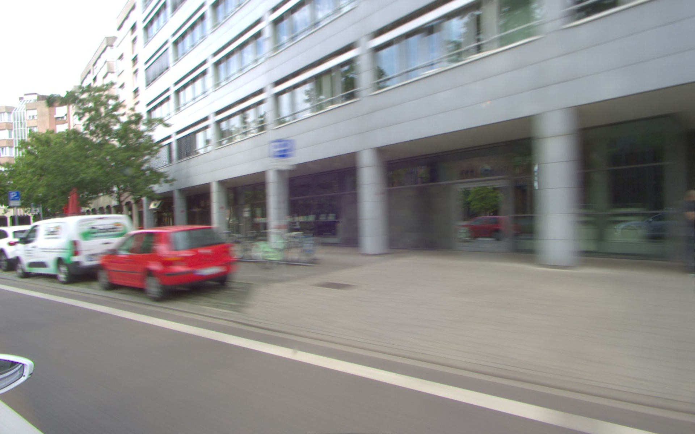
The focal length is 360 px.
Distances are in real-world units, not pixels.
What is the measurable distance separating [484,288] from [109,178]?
65.8ft

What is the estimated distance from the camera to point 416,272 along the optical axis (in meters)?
8.83

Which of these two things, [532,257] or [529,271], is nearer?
[529,271]

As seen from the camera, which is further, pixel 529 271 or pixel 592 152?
pixel 592 152

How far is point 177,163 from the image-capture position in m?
25.0

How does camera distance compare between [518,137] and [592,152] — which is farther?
[592,152]

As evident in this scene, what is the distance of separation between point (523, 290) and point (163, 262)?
274 inches

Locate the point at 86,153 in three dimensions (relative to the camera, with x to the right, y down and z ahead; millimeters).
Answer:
(-14626, -3763, 19901)

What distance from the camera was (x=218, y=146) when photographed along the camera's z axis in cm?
2099

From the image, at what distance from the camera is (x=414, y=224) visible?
47.2ft

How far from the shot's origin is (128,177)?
752 inches

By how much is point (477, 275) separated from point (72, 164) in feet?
65.7

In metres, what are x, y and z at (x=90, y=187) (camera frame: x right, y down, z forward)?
(-14.31, -1.91, 19.73)

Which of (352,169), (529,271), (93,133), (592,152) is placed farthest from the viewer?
(93,133)

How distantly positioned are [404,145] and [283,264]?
18.3 ft

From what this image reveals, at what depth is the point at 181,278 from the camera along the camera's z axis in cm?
694

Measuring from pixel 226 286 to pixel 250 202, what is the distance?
20295mm

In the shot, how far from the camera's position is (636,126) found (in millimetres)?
10234

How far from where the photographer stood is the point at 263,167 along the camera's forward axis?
17.4 metres

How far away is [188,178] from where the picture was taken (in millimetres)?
23834

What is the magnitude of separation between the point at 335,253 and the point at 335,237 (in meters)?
6.27

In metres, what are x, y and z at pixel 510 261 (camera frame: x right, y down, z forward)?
(4.61, 1.02, 10.05)

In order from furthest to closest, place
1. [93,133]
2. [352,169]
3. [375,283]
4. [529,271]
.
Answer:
1. [93,133]
2. [352,169]
3. [529,271]
4. [375,283]
